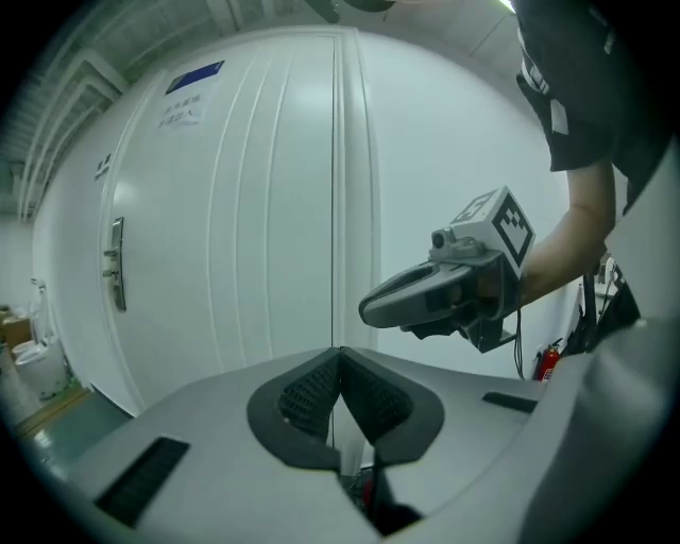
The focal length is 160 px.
camera depth of the white panelled door at column 243, row 213: 36.0 centimetres.
est. distance the white panelled door at column 243, row 213 to the point at column 421, row 220: 47.3 centimetres.
the point at column 257, row 316 camera range: 38.1 centimetres.
the point at column 257, row 310 z-depth: 38.0 centimetres.
camera-to-point at column 438, row 211 distance: 41.0 centimetres.
